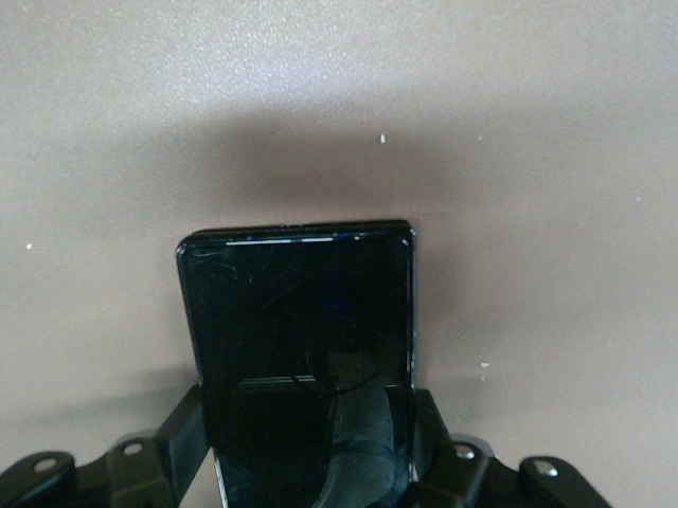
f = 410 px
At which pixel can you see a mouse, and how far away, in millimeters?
This photo doesn't show any mouse.

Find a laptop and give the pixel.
There isn't a laptop in this view.

